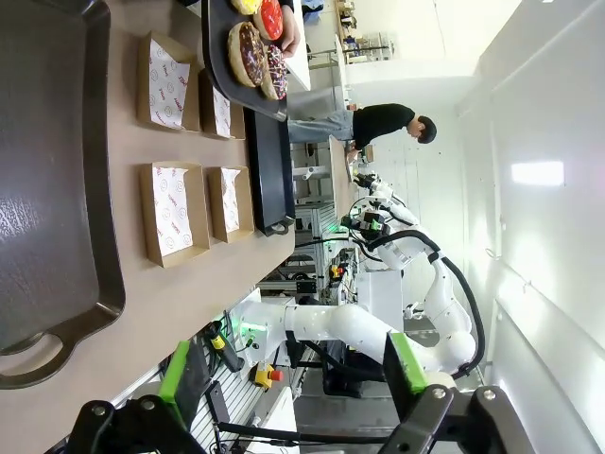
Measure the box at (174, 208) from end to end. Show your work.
Real size ≈ 15.8 cm
Opposite edges: (170, 161), (179, 263)
Size in pixels = √((179 − 170)² + (263 − 161)²) = 102 px
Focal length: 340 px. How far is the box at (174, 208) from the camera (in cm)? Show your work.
Depth = focal length × real size / size in pixels = 340 × 15.8 / 102 = 52.7 cm
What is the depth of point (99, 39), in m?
0.313
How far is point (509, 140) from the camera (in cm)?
312.6
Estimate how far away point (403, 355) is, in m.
0.112
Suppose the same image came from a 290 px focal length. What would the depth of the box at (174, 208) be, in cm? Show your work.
Depth = focal length × real size / size in pixels = 290 × 15.8 / 102 = 44.9 cm
